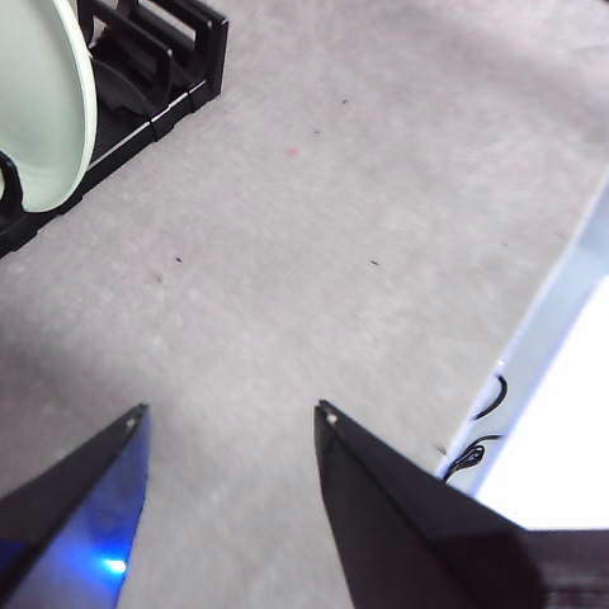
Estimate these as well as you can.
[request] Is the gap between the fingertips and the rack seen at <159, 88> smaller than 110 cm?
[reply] Yes
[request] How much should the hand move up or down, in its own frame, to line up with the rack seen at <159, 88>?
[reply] Up by 7.2 cm
